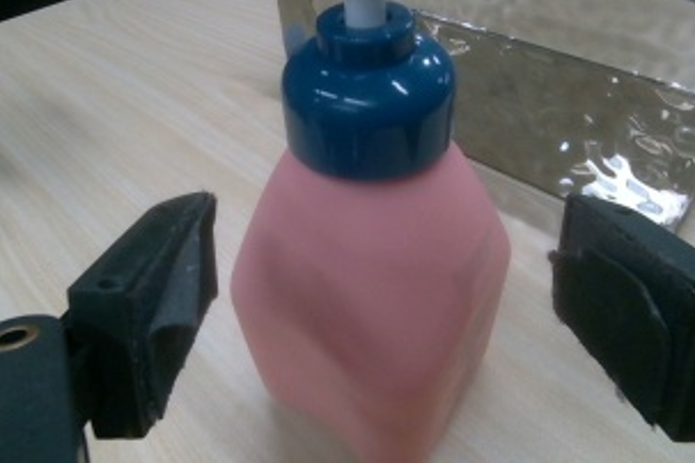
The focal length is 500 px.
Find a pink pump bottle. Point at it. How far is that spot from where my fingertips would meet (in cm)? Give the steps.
Where the fingertips would meet: pixel (378, 217), depth ≈ 11.2 cm
Pink pump bottle: pixel (370, 267), depth ≈ 10.9 cm
Forward = object depth − fingertip depth = 10.9 − 11.2 = -0.3 cm
Right of the fingertips ≈ -0.2 cm
Down from the fingertips ≈ 1.1 cm
Straight-line distance = √(forward² + right² + down²) = √((-0.3)² + (-0.2)² + 1.1²) = 1.2 cm
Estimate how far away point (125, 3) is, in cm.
49.4
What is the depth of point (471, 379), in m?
0.181
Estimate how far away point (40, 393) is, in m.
0.053
